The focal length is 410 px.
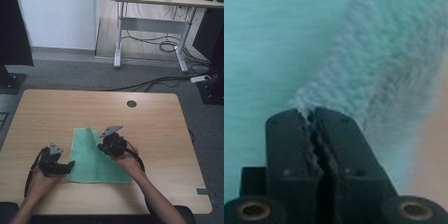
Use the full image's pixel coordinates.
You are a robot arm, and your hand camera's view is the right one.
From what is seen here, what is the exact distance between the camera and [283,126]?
0.106 m

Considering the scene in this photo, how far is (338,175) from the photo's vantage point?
3.07 inches

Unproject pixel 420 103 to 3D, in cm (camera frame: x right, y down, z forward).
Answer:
(3.5, -0.4, 18.3)

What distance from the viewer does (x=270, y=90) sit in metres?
0.176

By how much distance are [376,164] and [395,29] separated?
9.6cm

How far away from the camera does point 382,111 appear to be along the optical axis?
6.67 inches

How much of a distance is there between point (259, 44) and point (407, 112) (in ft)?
0.235

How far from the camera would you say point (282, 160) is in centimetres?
8.5

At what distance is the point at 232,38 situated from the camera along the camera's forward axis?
0.185 metres

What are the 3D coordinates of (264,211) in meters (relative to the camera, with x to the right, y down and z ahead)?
(-0.012, 0.017, 0.070)

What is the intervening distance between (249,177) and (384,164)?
91 millimetres

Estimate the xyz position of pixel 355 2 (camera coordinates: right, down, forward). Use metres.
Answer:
(0.007, -0.044, 0.170)

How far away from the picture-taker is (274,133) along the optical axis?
0.319 feet

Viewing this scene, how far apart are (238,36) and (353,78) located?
0.063 metres

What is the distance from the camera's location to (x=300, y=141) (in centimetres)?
9.4

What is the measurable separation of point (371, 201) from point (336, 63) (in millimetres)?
88

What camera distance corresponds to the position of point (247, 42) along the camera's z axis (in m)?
0.185
